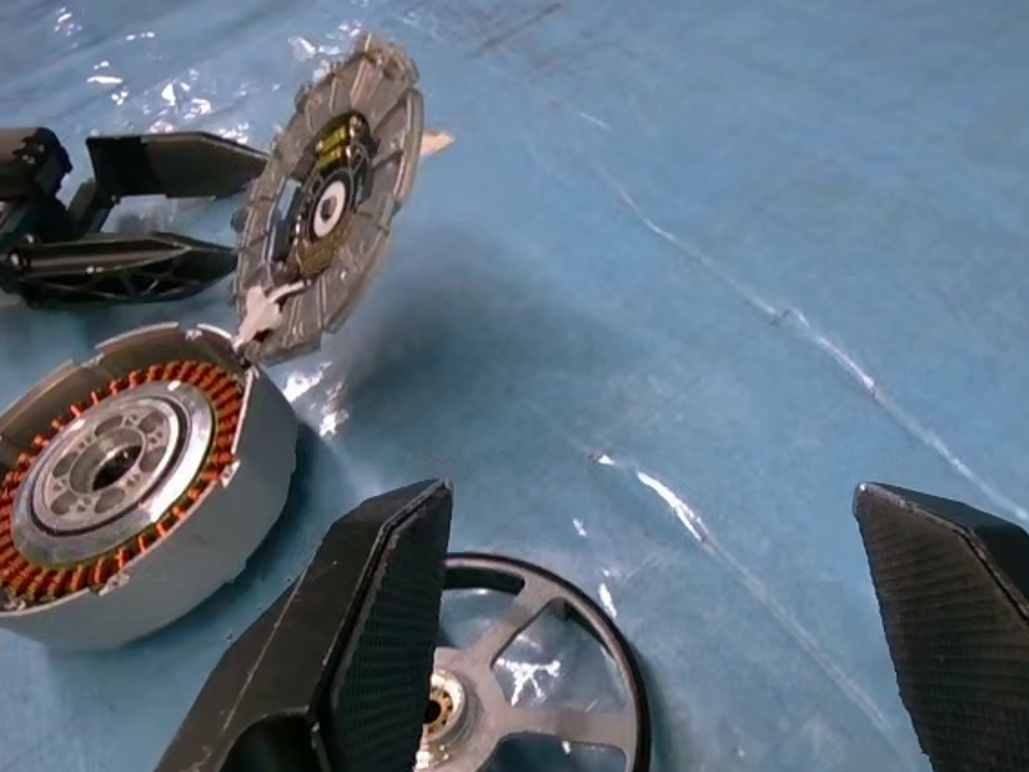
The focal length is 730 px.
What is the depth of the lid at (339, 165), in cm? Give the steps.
Real size ~ 9.0 cm
Opposite edges: (259, 360), (390, 45)
Size in the image = sqrt((390 - 259)**2 + (360 - 45)**2) = 341 px
Distance = focal length * real size / size in the image = 730 * 9.0 / 341 = 19.3 cm
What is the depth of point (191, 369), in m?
0.22
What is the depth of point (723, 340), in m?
0.21
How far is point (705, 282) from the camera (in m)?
0.23
